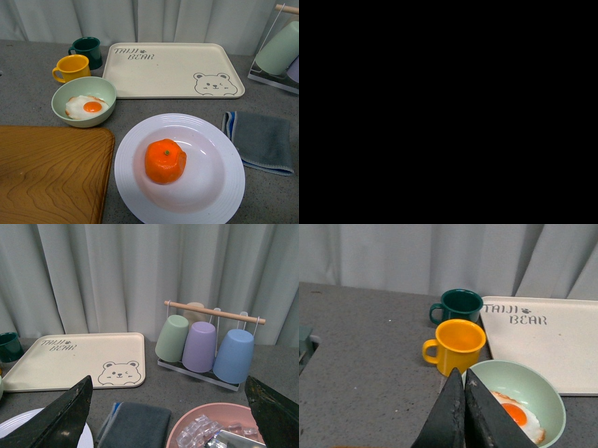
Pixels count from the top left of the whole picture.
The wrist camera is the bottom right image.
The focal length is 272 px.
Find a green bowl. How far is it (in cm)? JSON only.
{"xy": [542, 389], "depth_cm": 36.3}
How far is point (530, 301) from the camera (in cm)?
61.0
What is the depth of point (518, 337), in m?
0.522
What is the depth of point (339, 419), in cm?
35.7
